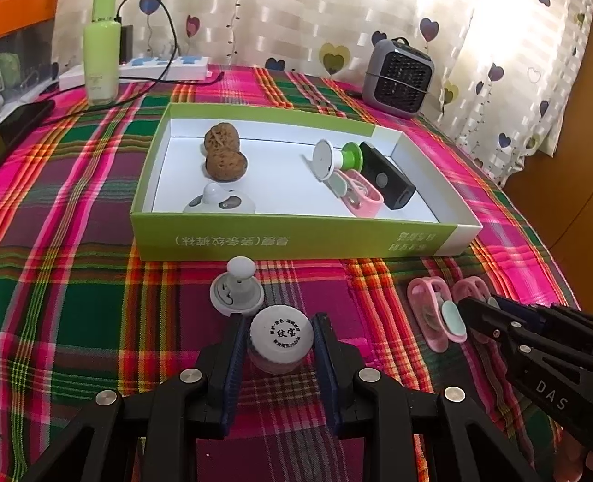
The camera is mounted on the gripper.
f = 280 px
Prompt: Say the depth of the spot at [498, 353].
(a) 0.035 m
(b) 0.154 m
(c) 0.073 m
Response: b

Prompt: Please verify whether the lens is less than 0.29 m from the spot at [203, 11].
(a) Yes
(b) No
Response: b

Prompt: Does the camera see the spot at [213, 243] from a shorter distance than the spot at [135, 363]?
(a) Yes
(b) No
Response: b

